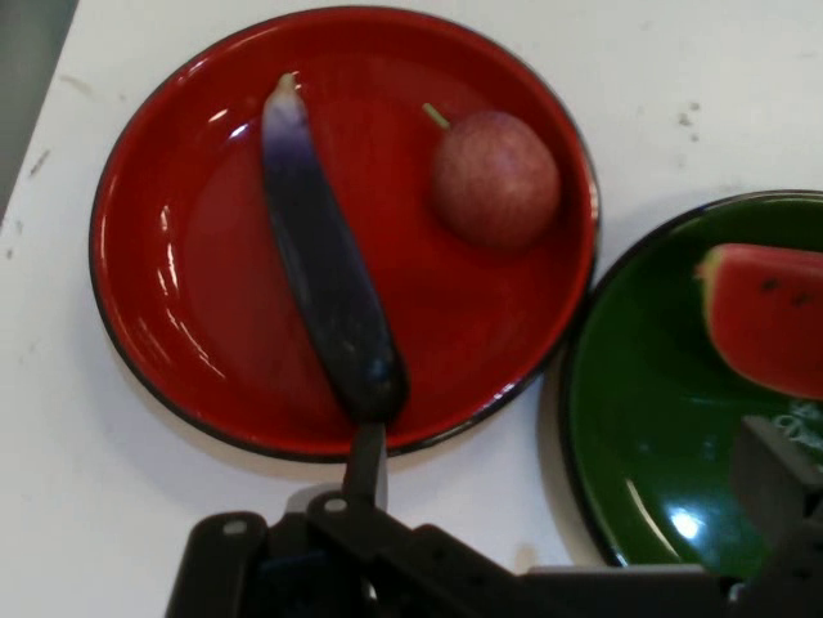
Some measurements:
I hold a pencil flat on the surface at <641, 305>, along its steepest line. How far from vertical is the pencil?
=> 49°.
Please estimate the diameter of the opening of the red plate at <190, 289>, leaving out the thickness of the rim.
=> 230 mm.
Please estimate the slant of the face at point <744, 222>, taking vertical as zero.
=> 41°.
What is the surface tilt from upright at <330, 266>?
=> 88°.
